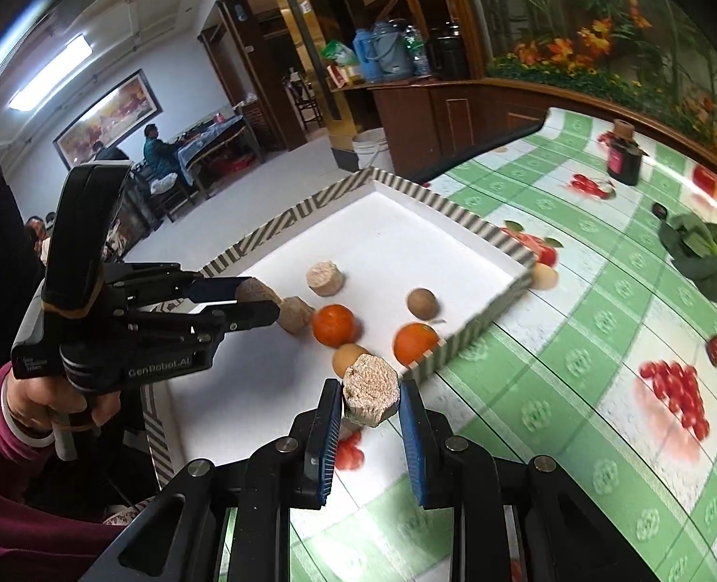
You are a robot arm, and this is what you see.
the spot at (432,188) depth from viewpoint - 34.7 cm.
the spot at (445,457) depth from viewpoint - 7.0 cm.
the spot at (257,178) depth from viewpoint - 298.2 cm.
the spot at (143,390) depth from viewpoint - 19.9 cm.
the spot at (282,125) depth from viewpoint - 316.7 cm.
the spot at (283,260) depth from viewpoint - 31.1 cm.
